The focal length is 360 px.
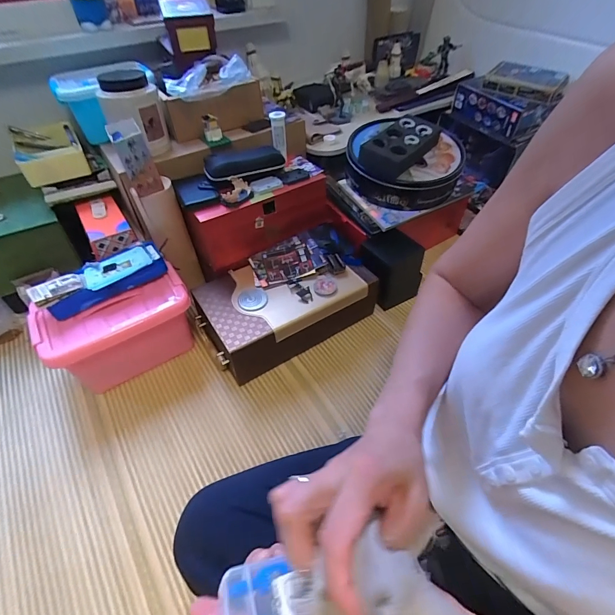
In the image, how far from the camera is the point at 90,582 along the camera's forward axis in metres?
0.511

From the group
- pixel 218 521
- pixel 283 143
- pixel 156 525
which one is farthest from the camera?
pixel 283 143

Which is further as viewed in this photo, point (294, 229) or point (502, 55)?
point (502, 55)

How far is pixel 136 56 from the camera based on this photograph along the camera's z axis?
817 millimetres

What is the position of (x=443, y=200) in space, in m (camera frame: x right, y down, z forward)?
(0.300, -0.235, 0.788)

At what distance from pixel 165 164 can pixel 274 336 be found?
1.357 ft

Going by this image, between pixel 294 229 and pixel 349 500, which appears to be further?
pixel 294 229

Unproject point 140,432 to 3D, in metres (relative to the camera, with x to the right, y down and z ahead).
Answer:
(-0.304, 0.227, 0.646)

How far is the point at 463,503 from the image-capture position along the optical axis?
321 mm

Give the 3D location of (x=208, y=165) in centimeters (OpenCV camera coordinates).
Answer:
(-20.5, -29.4, 73.8)

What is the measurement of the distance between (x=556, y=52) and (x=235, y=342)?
1.340 m

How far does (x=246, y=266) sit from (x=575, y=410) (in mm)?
654

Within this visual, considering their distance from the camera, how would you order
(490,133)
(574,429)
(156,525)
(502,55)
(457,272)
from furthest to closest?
(502,55)
(490,133)
(156,525)
(457,272)
(574,429)

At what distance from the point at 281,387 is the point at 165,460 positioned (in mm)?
239

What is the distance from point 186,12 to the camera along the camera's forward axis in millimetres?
738

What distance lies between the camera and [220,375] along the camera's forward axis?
0.723 metres

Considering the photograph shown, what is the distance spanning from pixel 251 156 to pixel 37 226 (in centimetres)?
44.8

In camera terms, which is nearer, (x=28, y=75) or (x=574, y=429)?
(x=574, y=429)

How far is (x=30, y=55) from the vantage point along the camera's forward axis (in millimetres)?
750

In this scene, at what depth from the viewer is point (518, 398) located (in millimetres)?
252

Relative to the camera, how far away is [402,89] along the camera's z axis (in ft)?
3.280

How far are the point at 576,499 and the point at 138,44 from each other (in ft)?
3.507

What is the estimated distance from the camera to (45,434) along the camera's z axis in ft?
2.106
